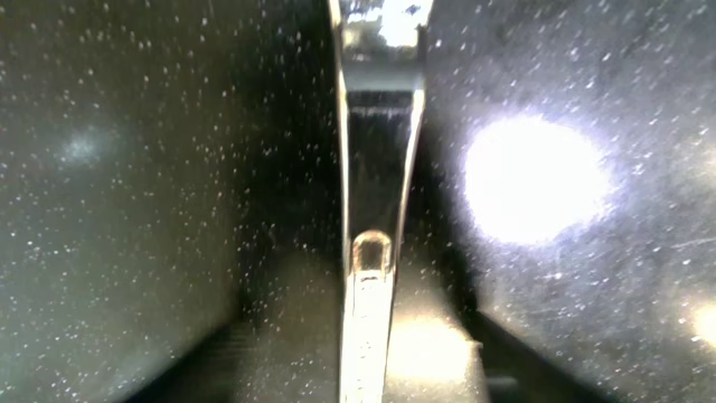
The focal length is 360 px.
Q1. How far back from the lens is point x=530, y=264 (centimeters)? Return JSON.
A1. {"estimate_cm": 8.9}

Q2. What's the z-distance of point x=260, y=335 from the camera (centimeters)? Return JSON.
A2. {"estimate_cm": 9.8}

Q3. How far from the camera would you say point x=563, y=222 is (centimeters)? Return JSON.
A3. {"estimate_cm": 8.5}

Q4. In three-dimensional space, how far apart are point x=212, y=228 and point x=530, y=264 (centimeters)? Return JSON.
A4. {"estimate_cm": 7.8}

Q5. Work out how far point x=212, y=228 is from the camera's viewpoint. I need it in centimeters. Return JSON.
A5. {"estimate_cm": 8.6}

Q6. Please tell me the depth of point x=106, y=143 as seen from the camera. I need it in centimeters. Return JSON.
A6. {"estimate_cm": 7.8}

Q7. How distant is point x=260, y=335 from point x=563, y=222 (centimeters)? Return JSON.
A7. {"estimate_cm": 8.2}

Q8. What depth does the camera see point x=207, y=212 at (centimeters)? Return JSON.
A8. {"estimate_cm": 8.4}

